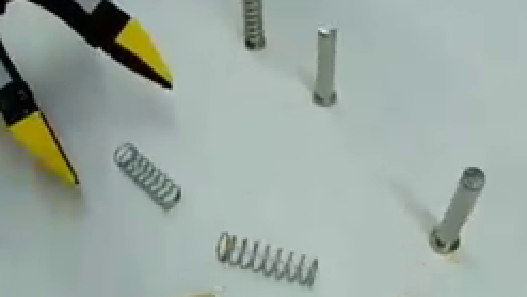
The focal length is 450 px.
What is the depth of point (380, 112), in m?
0.306
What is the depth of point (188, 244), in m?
0.230
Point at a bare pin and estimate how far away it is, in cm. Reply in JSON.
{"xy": [455, 210], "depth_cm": 20.4}
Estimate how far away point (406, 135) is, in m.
0.290
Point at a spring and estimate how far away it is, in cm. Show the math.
Location: (269, 261)
Opposite edges: (215, 245), (316, 274)
Size in the image = sqrt((316 - 215)^2 + (274 - 245)^2) = 105 px
Actual size ≈ 5.4 cm
Depth = focal length * actual size / size in the image = 450 * 5.4 / 105 = 23.1 cm
